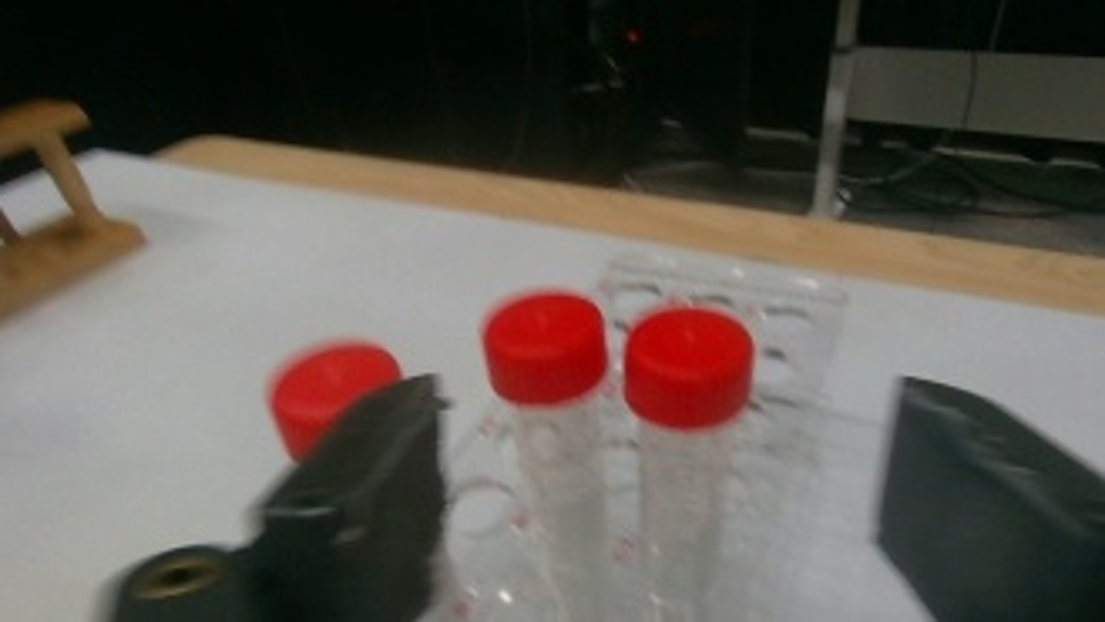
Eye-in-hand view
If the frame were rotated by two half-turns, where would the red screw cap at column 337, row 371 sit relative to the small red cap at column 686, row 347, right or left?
Left.
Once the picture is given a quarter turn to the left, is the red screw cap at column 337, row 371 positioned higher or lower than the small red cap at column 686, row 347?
Lower.
